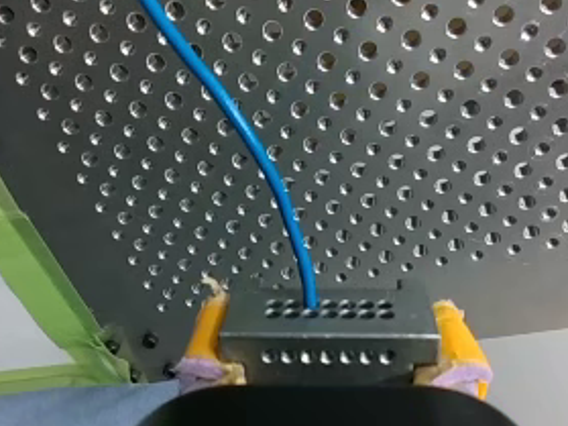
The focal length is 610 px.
Tell me the distance from the viewpoint to the perforated bench at (548, 121). (Unit: cm)
Answer: 28.9
Tell me the distance from the viewpoint to the surface at (400, 276). (Unit: cm)
Answer: 35.8
Tell me the distance from the viewpoint to the surface at (546, 300). (Unit: cm)
Answer: 35.3
Tell me the distance from the viewpoint to the surface at (514, 369). (Unit: cm)
Answer: 39.9
Tell me the distance from the viewpoint to the surface at (509, 3). (Unit: cm)
Answer: 26.2
Tell me the distance from the viewpoint to the surface at (452, 192). (Unit: cm)
Answer: 32.0
